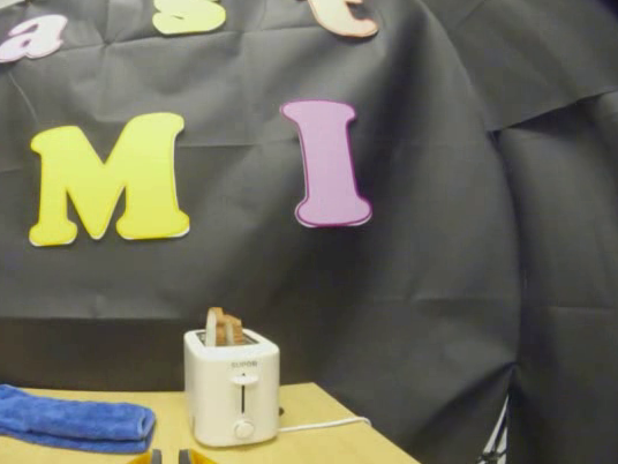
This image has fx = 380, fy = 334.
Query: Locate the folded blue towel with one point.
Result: x=52, y=419
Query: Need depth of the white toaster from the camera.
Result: About 0.427 metres
